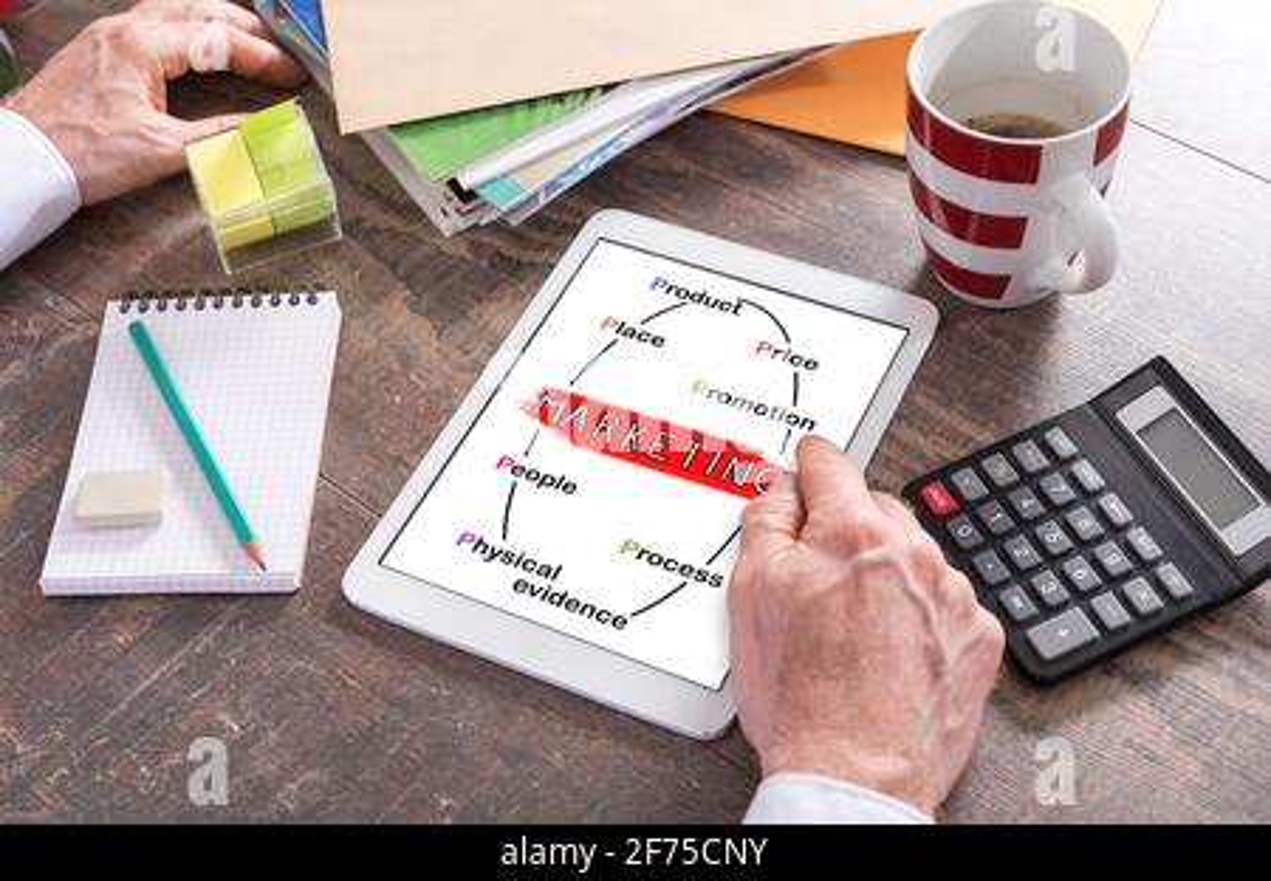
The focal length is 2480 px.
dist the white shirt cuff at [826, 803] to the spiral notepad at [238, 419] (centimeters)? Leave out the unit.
30.7
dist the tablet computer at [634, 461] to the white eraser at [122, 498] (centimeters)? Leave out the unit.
20.8
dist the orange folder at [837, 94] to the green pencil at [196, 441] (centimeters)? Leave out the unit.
33.5
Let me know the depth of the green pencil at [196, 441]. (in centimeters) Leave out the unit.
102.2
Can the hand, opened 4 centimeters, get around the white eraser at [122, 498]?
Yes.
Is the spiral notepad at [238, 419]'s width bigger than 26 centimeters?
No.
